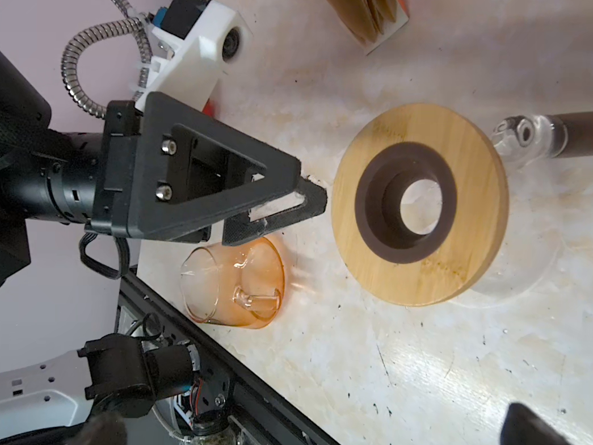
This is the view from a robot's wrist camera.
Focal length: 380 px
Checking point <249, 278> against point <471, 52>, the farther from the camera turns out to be point <249, 278>.
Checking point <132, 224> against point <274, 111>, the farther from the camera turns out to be point <274, 111>.
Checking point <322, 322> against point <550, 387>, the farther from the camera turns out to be point <322, 322>.
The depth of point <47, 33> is 636 millimeters.
